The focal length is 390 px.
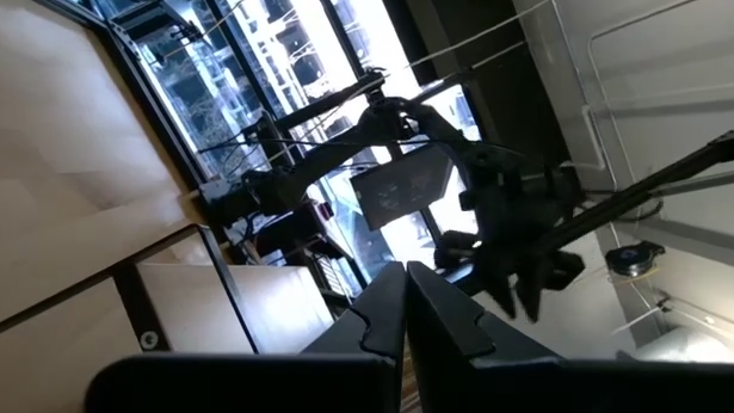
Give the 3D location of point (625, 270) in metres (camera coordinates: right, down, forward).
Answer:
(2.179, 0.538, 3.221)

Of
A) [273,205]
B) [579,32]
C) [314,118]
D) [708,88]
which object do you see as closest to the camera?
[273,205]

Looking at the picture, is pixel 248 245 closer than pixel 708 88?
Yes

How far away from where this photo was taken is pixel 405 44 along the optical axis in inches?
133.19

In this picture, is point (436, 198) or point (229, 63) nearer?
point (436, 198)

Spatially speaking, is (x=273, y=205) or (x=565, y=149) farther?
(x=565, y=149)

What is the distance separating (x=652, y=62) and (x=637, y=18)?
28.9 cm

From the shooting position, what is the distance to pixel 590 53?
2849 millimetres

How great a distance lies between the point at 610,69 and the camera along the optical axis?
2742 mm

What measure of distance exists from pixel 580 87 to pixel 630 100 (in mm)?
448

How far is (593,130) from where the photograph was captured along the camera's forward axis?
3136 mm

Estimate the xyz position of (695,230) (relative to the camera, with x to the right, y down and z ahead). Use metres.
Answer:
(2.381, 0.178, 2.775)

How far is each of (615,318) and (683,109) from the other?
189.5 centimetres

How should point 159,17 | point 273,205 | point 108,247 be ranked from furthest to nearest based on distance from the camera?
point 159,17 > point 273,205 > point 108,247

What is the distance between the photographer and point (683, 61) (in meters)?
2.260

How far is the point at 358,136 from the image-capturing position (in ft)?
2.439

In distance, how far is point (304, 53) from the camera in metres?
3.307

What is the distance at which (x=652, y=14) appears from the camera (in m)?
2.309

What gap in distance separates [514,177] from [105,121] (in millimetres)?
579

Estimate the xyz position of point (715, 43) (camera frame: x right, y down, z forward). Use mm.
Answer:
(1871, -875, 2070)

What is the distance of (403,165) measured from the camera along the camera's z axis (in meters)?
1.209

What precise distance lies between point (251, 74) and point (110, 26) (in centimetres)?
280.3

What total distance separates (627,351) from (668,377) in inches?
166.69
